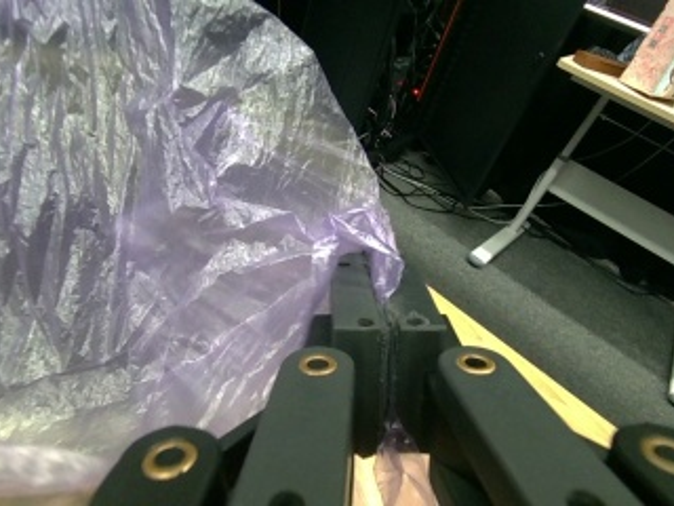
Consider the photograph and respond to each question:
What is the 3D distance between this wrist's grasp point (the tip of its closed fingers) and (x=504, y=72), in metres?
1.702

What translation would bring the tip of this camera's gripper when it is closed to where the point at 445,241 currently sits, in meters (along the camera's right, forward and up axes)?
(0.409, 1.656, 0.051)

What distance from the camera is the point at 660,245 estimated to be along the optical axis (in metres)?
1.662

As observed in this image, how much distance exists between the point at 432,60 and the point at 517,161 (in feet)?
1.776

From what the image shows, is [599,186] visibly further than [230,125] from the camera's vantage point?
Yes

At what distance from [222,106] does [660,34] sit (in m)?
1.394

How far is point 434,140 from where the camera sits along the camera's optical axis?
1.981 m

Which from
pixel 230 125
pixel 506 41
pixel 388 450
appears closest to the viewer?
pixel 388 450

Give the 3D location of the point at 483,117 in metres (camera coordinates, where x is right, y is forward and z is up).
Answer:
(0.536, 1.684, 0.498)

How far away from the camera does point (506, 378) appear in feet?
0.219

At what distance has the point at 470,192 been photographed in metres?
1.753

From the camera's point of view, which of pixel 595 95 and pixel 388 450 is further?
pixel 595 95

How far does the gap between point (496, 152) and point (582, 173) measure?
1.211 feet

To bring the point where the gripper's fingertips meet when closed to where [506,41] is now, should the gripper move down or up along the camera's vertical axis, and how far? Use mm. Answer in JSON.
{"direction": "up", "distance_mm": 737}

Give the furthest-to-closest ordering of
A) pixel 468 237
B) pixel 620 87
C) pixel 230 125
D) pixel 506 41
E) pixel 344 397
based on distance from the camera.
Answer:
pixel 468 237 > pixel 506 41 > pixel 620 87 > pixel 230 125 > pixel 344 397

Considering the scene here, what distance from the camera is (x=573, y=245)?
196.2cm

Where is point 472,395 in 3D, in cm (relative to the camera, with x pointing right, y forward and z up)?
(1.9, 6.4, -2.0)

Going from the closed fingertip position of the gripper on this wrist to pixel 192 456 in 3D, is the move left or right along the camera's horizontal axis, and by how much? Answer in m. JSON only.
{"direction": "left", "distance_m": 0.025}

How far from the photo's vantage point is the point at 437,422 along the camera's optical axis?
0.250 feet

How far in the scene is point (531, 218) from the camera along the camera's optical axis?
1976 mm

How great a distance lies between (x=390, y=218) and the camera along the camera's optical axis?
5.829 ft

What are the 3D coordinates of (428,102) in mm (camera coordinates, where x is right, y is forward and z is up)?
(396, 1989, 653)

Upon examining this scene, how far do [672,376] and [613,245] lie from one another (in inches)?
23.35

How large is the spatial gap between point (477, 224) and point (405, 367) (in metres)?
1.931

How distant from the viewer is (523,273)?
69.23 inches

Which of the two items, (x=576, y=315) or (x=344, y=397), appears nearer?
(x=344, y=397)

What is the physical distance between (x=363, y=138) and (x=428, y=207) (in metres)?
0.395
